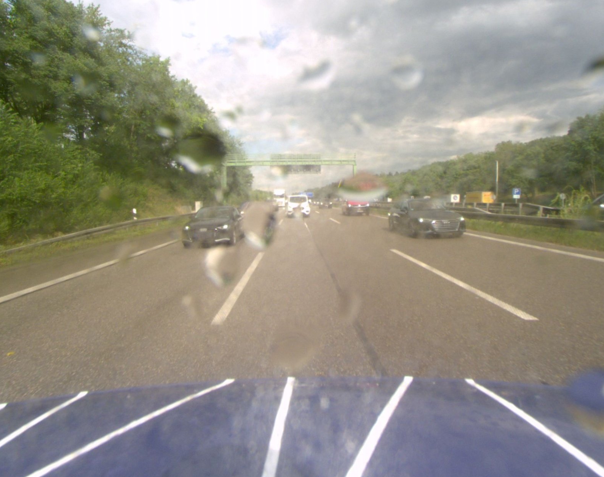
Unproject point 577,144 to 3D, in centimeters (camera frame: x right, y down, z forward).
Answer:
(4935, -1701, 6266)

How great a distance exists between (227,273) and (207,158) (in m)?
35.3

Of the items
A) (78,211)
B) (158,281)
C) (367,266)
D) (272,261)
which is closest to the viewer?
(158,281)

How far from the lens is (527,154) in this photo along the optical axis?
245 feet

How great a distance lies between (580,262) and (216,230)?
32.2ft

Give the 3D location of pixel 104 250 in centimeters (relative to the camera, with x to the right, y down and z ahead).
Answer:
(-744, 41, 1281)

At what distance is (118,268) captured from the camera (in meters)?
9.00

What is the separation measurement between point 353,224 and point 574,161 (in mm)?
65608

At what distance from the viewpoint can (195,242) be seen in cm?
1142

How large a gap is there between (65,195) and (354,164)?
1681 inches

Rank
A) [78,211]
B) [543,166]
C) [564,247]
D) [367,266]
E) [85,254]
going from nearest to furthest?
1. [367,266]
2. [564,247]
3. [85,254]
4. [78,211]
5. [543,166]

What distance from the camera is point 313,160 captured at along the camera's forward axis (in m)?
53.0

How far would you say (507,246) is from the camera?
36.8ft

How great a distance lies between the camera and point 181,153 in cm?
3961

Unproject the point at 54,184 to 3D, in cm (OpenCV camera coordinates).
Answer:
(-1165, -255, 1566)

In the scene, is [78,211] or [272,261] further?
[78,211]

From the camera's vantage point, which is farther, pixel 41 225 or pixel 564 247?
pixel 41 225

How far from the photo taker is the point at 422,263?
8859 millimetres

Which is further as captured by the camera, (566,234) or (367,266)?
(566,234)

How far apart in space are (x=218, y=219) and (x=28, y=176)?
774 centimetres

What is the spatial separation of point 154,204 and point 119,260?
68.3 ft

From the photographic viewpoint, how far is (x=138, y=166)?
34.4m

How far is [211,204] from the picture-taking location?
149 feet
